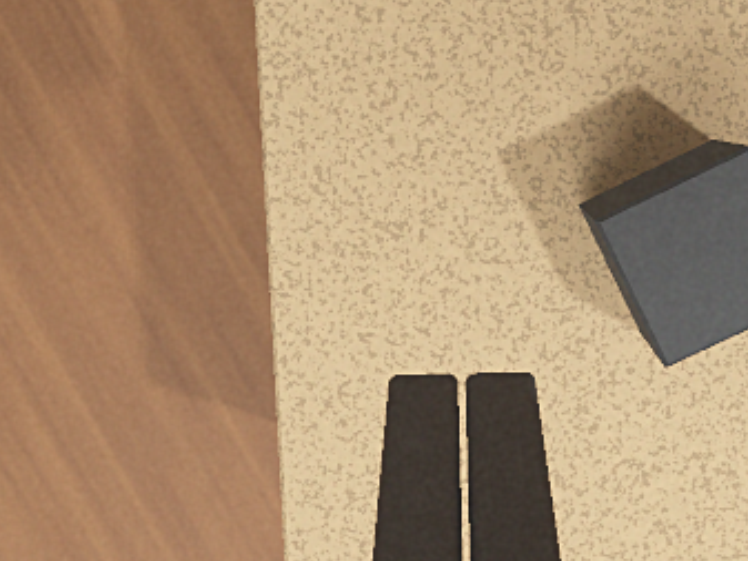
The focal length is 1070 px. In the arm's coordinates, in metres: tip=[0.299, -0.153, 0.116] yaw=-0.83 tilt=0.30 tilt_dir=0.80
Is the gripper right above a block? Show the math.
Block: at (698, 249)
Spot straight below the gripper: (466, 308)
Error right in the image ≈ 0.035 m
Error up in the image ≈ 0.013 m
Image right, in the arm's axes = (cos(yaw), sin(yaw)) = (cos(-0.83), sin(-0.83)) = (0.675, -0.738)
Image up, in the arm's axes = (-sin(yaw), cos(yaw)) = (0.738, 0.675)
Move = error right × image right + error up × image up = 0.035 × (0.675, -0.738) + 0.013 × (0.738, 0.675) = (0.033, -0.017) m
Target = tip + move = (0.299, -0.153) + (0.033, -0.017) = (0.332, -0.170) m
Length of the move = √(0.033² + (-0.017)²) = 0.037 m
Lined up (within 0.02 m)? 0.037 ≥ 0.02, so no
